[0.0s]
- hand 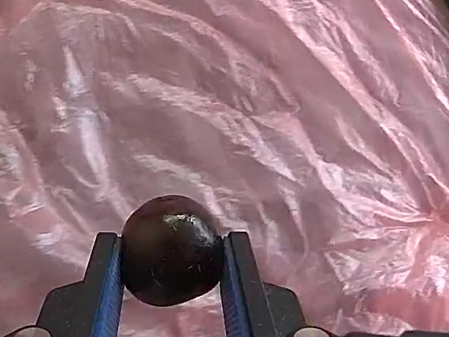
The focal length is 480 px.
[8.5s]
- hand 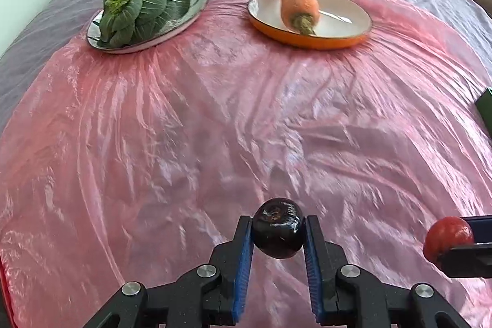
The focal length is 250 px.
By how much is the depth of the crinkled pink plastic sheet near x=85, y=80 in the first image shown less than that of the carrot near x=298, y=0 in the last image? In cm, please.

5.5 cm

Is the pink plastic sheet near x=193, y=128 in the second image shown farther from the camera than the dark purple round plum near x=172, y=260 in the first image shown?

yes

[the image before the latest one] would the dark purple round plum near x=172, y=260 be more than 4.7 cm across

no

